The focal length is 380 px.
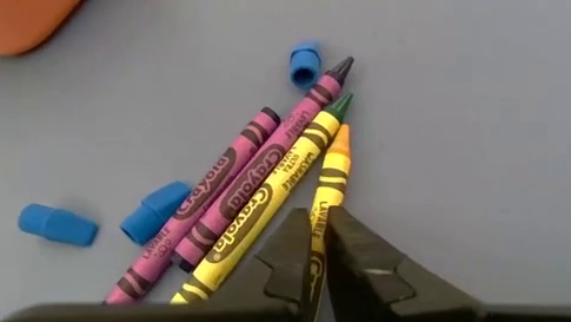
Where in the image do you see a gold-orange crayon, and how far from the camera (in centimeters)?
(333, 158), 12.2 centimeters

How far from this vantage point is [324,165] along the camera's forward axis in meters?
0.122

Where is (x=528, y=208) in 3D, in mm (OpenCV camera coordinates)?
(68, 13, 106)

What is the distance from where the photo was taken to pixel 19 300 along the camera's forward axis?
12.9 centimetres

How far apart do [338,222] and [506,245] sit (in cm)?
4.8

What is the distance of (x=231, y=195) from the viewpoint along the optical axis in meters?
0.121

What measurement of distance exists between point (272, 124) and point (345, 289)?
6.3cm

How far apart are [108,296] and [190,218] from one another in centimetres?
3.4

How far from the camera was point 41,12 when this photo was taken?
0.581 ft

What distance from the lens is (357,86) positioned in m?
0.136

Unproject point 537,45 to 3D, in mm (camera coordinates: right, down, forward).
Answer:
(85, -39, 128)

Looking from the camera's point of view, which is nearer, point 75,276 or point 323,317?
point 323,317

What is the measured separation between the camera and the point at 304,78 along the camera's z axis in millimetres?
141

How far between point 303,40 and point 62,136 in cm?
10.7

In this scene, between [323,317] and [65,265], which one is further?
[65,265]

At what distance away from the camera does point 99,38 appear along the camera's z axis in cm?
18.1

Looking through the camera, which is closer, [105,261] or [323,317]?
[323,317]

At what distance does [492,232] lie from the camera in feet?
0.346
